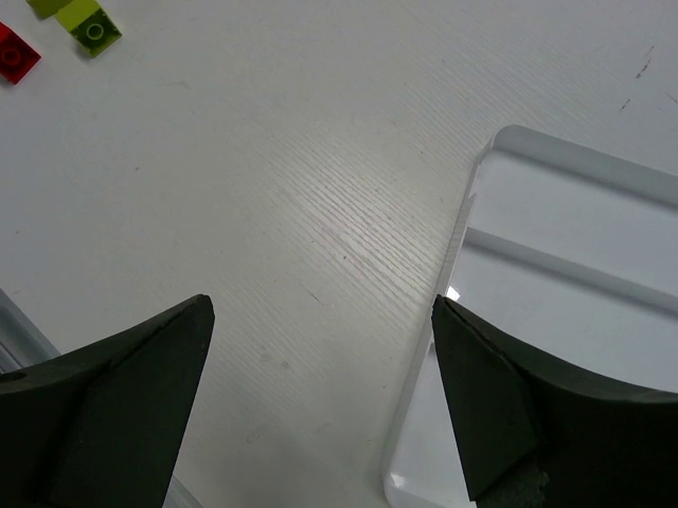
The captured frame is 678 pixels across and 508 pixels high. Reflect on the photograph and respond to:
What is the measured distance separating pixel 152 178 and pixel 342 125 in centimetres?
15.4

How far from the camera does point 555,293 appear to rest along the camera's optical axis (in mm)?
296

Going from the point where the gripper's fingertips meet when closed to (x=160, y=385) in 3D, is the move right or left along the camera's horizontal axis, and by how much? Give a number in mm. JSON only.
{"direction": "left", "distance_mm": 40}

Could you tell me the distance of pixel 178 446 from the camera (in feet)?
0.396

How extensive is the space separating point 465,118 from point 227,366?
261 millimetres

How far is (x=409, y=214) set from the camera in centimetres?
31.1

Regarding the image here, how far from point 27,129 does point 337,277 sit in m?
0.276

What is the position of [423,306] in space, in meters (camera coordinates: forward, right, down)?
(0.299, 0.060, 0.033)

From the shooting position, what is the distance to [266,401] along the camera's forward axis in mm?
290

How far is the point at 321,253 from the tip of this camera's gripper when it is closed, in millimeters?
159

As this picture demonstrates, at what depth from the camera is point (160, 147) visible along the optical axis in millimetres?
324

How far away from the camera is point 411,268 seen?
30.4 centimetres

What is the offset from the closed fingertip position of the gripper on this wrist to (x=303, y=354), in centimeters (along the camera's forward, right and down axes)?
(14.6, -1.9, 5.0)

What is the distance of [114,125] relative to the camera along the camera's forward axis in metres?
0.328

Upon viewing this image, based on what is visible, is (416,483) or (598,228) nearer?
(416,483)

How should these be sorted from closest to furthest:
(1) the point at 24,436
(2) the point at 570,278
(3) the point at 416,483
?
(1) the point at 24,436 → (3) the point at 416,483 → (2) the point at 570,278

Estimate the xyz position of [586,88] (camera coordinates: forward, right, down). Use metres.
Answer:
(0.327, 0.197, -0.137)

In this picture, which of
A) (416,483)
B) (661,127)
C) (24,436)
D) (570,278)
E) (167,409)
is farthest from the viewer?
(661,127)

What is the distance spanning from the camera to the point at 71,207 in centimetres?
31.7

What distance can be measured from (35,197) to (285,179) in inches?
7.70

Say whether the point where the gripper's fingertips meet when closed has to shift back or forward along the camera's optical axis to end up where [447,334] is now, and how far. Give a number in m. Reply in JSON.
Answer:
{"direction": "back", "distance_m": 0.018}

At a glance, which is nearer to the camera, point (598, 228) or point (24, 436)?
point (24, 436)

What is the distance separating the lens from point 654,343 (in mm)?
289

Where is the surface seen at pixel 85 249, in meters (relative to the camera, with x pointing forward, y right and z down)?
(0.311, -0.192, -0.008)

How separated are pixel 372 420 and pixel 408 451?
0.031 m

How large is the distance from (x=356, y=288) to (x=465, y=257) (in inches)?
3.26

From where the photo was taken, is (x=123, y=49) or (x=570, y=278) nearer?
(x=570, y=278)
